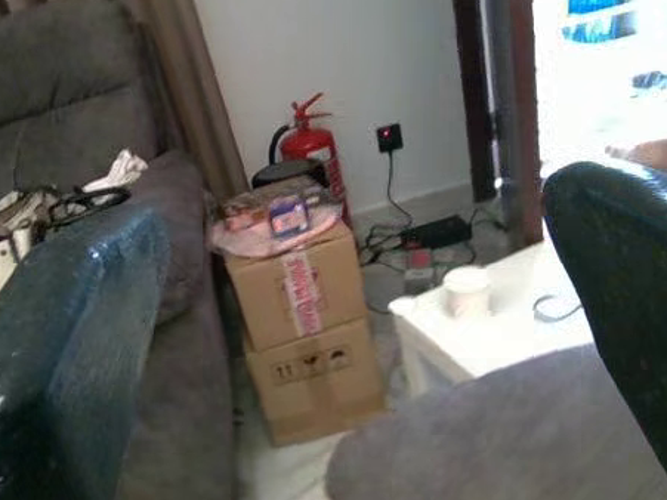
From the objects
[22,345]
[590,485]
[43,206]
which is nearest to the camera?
[22,345]

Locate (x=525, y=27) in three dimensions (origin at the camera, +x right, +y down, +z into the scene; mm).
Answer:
(294, -341, 917)

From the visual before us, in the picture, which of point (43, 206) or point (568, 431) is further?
point (43, 206)

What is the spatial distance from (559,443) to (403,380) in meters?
0.924

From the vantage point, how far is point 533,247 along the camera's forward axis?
1.032 meters

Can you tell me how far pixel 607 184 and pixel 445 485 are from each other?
1.084ft

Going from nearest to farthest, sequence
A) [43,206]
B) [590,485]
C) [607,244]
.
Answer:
1. [607,244]
2. [590,485]
3. [43,206]

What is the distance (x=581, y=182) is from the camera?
0.306 ft

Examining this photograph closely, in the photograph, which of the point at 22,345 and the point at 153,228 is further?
the point at 153,228

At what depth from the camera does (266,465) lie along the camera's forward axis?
1167mm

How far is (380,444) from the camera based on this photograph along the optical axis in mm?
426

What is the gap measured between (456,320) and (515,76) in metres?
0.397

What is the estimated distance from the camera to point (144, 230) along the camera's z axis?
85mm

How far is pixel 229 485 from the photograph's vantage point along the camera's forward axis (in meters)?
0.968

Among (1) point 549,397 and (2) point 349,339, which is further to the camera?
(2) point 349,339

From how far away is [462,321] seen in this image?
886 millimetres

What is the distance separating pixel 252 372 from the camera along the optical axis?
3.661 ft

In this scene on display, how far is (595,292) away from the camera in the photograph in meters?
0.092

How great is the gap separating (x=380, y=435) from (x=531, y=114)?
0.702 metres

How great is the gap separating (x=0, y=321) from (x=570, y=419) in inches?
15.90

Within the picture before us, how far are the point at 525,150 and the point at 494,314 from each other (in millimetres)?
291

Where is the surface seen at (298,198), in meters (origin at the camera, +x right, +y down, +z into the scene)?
(-0.067, -0.092, 1.076)

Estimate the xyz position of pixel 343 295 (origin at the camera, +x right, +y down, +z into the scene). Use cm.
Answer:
(1.7, 8.4, 110.3)
